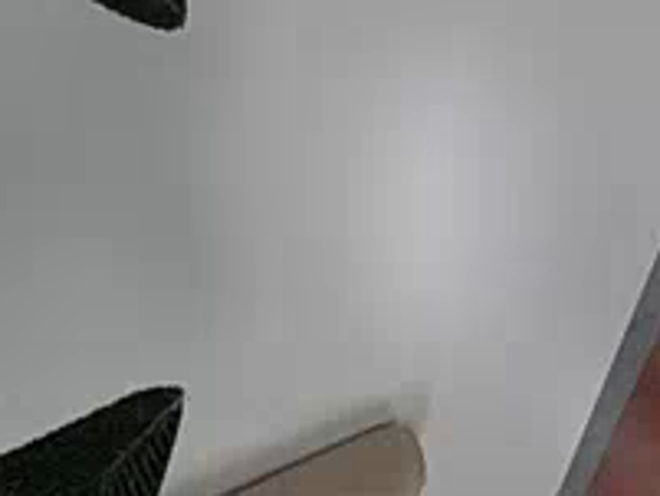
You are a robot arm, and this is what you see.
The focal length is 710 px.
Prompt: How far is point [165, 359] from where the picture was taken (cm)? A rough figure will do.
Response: approximately 36 cm

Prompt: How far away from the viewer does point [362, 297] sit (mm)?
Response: approximately 398 mm

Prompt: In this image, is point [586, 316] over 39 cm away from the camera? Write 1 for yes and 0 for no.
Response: 1

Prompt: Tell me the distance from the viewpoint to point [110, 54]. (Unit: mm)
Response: approximately 268 mm

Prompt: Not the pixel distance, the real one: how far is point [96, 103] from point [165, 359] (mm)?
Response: approximately 137 mm

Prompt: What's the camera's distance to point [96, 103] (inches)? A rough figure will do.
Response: approximately 11 in

